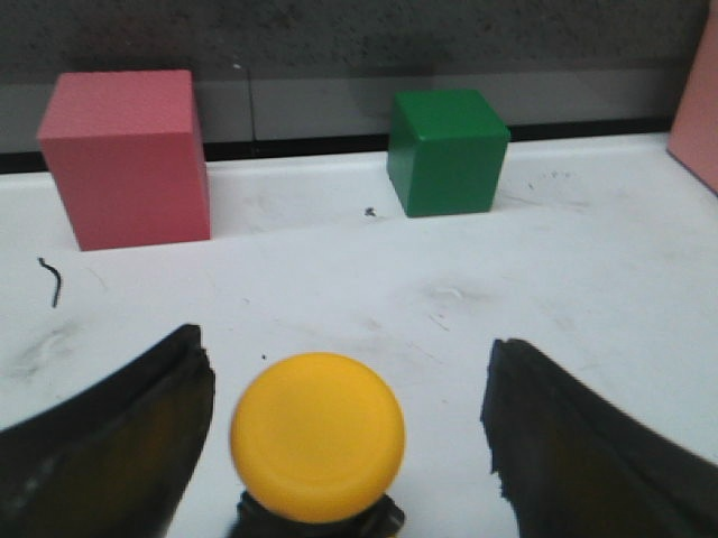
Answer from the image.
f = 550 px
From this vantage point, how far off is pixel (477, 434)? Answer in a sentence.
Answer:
Pixel (477, 434) sits 8.0 in from the camera.
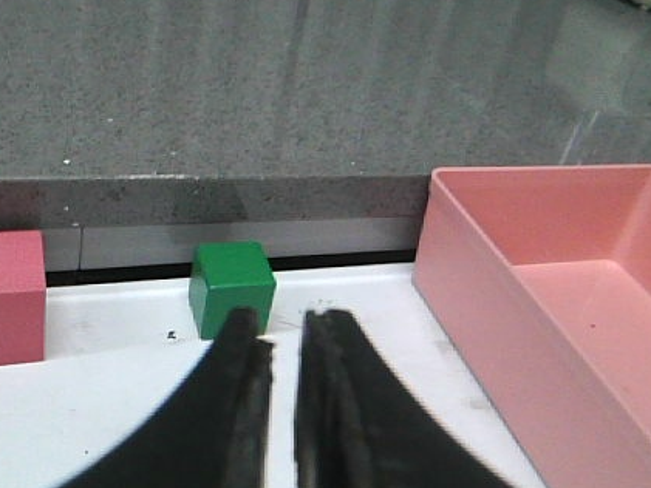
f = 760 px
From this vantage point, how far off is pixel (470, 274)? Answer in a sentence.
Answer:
Pixel (470, 274) sits 21.5 in from the camera.
